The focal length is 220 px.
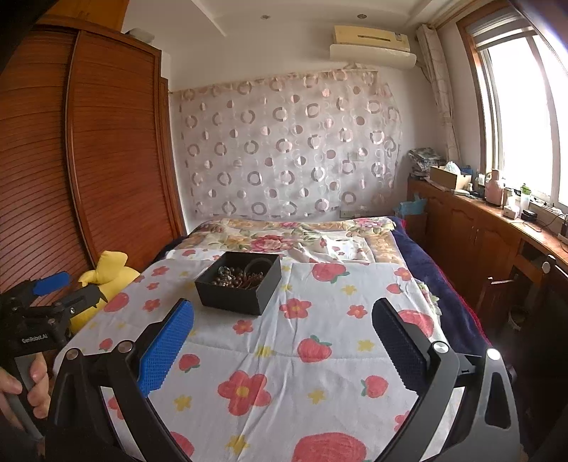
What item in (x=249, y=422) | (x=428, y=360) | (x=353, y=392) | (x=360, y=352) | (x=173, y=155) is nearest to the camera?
(x=428, y=360)

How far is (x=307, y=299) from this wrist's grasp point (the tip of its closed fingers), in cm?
28.5

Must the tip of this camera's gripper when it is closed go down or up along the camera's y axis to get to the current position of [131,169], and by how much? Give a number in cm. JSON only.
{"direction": "up", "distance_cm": 42.8}

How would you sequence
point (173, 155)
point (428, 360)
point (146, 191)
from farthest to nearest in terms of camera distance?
1. point (173, 155)
2. point (146, 191)
3. point (428, 360)

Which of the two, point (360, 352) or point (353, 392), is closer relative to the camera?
point (353, 392)

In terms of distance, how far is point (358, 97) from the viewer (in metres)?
1.728

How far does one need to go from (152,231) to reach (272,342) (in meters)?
1.187

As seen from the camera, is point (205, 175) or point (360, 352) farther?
point (205, 175)

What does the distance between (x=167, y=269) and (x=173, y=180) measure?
77.35 inches

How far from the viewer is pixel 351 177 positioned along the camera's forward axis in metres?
2.072

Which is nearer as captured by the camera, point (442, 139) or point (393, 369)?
point (393, 369)

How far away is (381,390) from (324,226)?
131.3 centimetres

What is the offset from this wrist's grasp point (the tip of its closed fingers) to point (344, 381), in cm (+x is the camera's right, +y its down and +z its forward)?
(7.8, 14.5, 10.2)

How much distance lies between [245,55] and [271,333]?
8.208 ft

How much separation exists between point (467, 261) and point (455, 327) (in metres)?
0.858

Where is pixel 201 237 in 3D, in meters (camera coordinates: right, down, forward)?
(-0.527, -0.014, 1.354)

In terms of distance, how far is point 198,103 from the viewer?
1.890 meters

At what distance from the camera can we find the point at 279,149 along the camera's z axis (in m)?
2.044

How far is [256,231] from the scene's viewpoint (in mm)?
1467

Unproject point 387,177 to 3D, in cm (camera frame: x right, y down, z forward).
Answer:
(107.6, -63.8, 199.8)

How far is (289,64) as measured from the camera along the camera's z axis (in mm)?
1676

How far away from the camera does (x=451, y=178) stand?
1.283m

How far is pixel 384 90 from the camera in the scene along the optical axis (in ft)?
5.415

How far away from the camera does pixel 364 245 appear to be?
46.61 inches

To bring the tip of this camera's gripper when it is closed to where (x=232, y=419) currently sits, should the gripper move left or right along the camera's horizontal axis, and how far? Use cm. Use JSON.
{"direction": "left", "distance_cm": 6.0}

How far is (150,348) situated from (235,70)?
250.7cm

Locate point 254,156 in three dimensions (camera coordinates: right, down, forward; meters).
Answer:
(-0.294, -0.847, 2.095)
